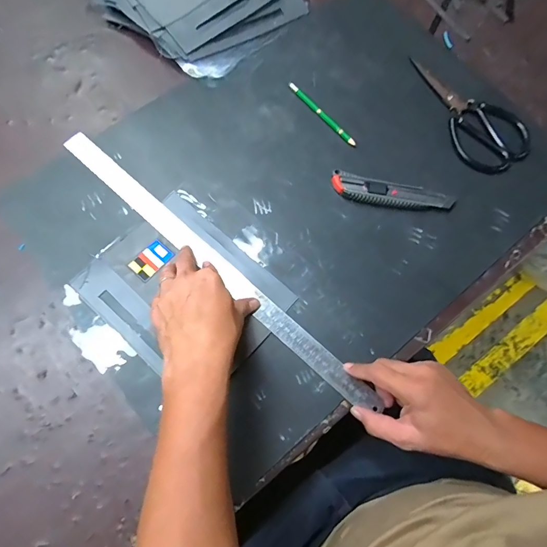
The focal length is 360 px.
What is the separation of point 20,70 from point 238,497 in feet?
2.12

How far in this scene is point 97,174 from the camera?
0.48 metres

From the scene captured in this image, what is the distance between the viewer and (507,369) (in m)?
1.20

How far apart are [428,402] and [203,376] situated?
21.6 cm

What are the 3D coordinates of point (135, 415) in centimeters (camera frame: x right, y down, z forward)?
(-15.4, 15.9, 39.6)

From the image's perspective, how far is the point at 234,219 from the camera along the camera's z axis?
468 mm

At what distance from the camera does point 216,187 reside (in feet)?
1.58

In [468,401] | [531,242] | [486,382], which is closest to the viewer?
[468,401]

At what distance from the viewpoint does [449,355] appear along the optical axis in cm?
121.7

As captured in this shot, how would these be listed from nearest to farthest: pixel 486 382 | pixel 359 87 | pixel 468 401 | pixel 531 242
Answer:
pixel 468 401 < pixel 531 242 < pixel 359 87 < pixel 486 382

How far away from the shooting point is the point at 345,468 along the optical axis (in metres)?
0.45

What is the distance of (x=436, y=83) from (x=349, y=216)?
0.26 m

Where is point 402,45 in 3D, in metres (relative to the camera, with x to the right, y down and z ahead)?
(0.201, -0.355, 0.554)

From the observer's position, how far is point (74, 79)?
1.703 ft

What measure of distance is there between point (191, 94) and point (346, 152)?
24.4 centimetres

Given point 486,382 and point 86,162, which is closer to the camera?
point 86,162

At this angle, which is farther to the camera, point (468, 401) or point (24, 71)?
point (24, 71)

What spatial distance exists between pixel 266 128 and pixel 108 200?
242mm

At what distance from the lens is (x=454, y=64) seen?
564mm

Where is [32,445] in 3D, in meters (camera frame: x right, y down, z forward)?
(-0.259, 0.185, 0.382)

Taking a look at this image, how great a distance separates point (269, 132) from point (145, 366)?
1.177ft

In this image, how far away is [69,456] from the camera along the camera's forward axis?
1.248 ft

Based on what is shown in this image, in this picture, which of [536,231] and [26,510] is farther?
[536,231]
